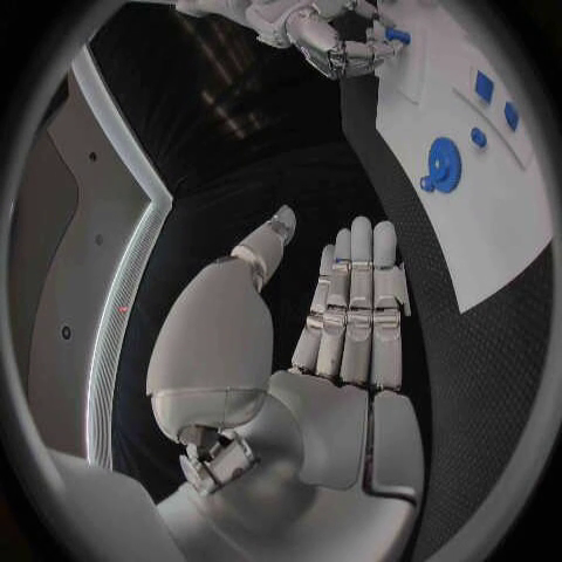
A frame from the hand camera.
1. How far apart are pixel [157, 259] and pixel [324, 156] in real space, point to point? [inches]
69 inches.
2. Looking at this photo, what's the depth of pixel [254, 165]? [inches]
52 inches.
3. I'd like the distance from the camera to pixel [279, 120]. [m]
1.02 meters.
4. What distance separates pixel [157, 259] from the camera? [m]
1.32 meters.
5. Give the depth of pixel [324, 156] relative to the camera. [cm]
110 centimeters.
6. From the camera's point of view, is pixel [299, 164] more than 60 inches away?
No.
